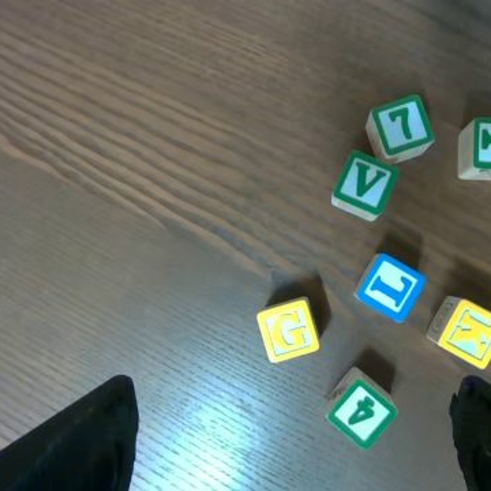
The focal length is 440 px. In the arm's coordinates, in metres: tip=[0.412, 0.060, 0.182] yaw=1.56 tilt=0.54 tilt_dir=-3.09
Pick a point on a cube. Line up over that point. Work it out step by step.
Cube: pixel (398, 123)
Spot straight below the gripper: (299, 327)
Error right in the image ≈ 0.057 m
Error up in the image ≈ 0.118 m
Image right, in the arm's axes = (cos(yaw), sin(yaw)) = (cos(1.56), sin(1.56)) = (0.011, 1.000)
Image up, in the arm's axes = (-sin(yaw), cos(yaw)) = (-1.000, 0.011)
Move = error right * image right + error up * image up = 0.057 * (0.011, 1.000) + 0.118 * (-1.000, 0.011) = (-0.117, 0.058) m
New position = tip + move = (0.412, 0.060) + (-0.117, 0.058) = (0.295, 0.118) m
Length of the move = sqrt((-0.117)^2 + 0.058^2) = 0.131 m
Lined up already (within 0.02 m)? 0.131 >= 0.02, so no
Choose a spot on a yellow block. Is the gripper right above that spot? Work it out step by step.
Yellow block: pixel (285, 322)
Spot straight below the gripper: (299, 327)
Error right in the image ≈ -0.008 m
Error up in the image ≈ 0.002 m
Image right, in the arm's axes = (cos(yaw), sin(yaw)) = (cos(1.56), sin(1.56)) = (0.011, 1.000)
Image up, in the arm's axes = (-sin(yaw), cos(yaw)) = (-1.000, 0.011)
Move = error right * image right + error up * image up = -0.008 * (0.011, 1.000) + 0.002 * (-1.000, 0.011) = (-0.002, -0.008) m
New position = tip + move = (0.412, 0.060) + (-0.002, -0.008) = (0.410, 0.052) m
Length of the move = sqrt((-0.002)^2 + (-0.008)^2) = 0.008 m
Lined up (within 0.02 m)? 0.008 < 0.02, so yes
